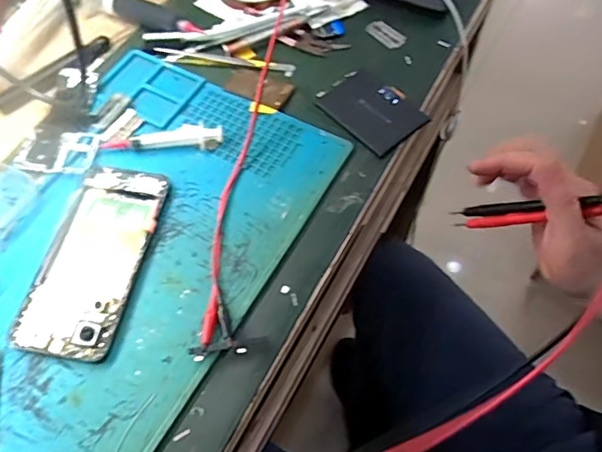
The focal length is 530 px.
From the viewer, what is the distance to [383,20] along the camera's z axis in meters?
0.531

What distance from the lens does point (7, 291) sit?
0.392m

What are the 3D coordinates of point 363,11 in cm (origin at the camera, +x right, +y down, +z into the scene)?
(6.3, -21.6, 53.3)

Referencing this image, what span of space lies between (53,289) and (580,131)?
1.536 metres

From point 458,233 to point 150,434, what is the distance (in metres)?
1.344

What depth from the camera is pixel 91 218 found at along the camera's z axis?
1.393 ft

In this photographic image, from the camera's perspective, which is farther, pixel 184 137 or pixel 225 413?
pixel 184 137

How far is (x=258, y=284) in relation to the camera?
0.395 meters

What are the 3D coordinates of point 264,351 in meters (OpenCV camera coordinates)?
(-0.026, 0.089, 0.372)

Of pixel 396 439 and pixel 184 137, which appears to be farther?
pixel 396 439

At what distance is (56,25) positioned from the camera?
53.8 centimetres

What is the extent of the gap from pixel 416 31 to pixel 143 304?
1.202 feet

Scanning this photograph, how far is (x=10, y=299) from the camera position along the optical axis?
388 mm

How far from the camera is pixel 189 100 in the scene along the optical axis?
489mm

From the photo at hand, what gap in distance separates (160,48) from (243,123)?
12.6cm

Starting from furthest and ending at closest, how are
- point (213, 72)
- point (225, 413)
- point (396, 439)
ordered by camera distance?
point (396, 439) > point (213, 72) > point (225, 413)

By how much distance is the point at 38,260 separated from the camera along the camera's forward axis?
0.406m

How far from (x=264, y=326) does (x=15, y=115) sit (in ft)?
1.017

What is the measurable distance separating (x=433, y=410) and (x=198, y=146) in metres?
0.599

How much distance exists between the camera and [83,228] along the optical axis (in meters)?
0.420

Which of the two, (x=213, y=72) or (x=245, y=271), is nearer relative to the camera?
(x=245, y=271)

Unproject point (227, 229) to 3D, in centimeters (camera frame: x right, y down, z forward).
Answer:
(-5.9, 0.3, 42.1)

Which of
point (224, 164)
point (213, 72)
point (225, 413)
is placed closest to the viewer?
point (225, 413)
